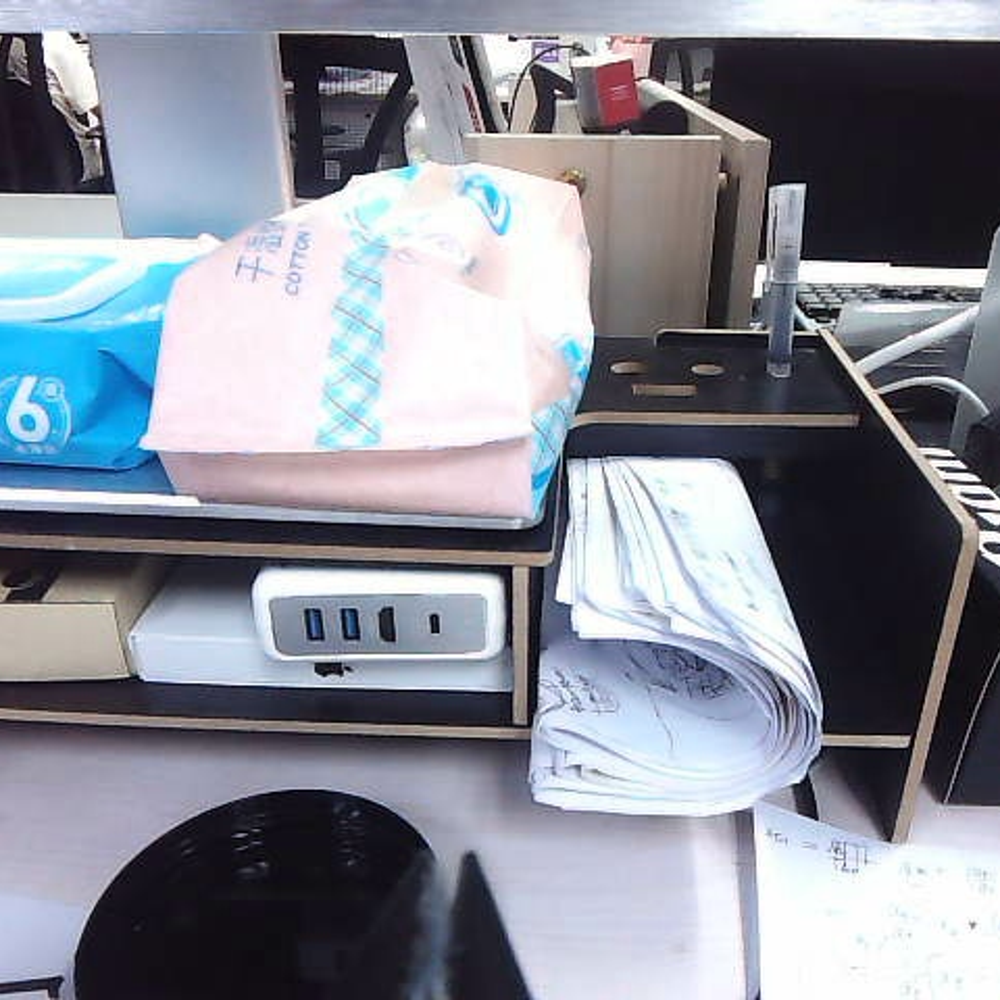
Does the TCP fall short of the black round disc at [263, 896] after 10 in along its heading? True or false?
False.

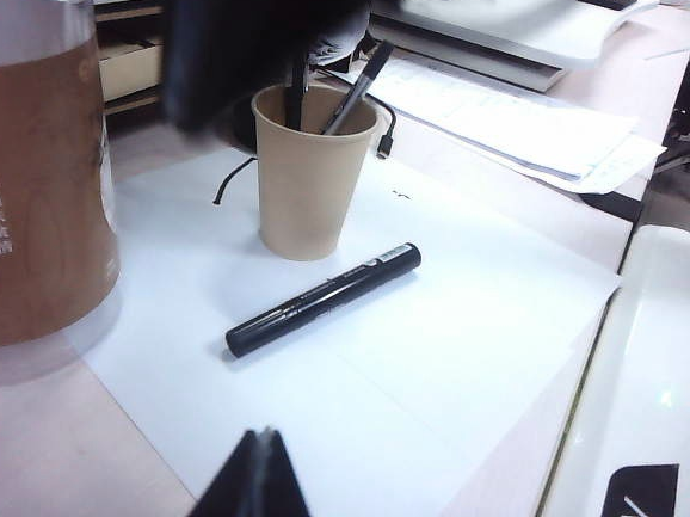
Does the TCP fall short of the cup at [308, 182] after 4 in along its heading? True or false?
True.

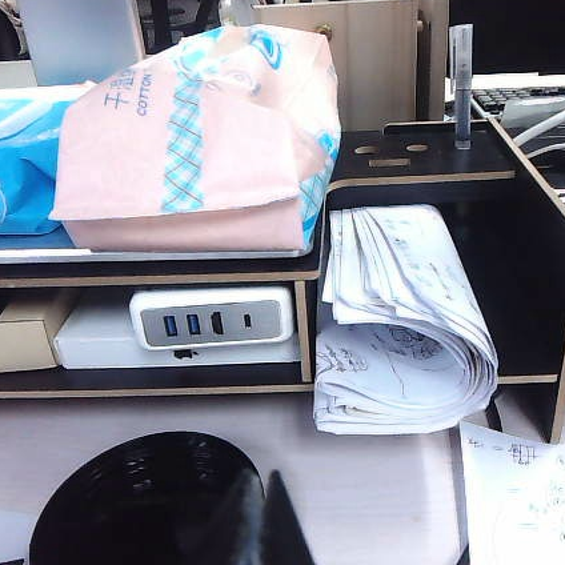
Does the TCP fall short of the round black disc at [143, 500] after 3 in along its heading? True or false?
True.

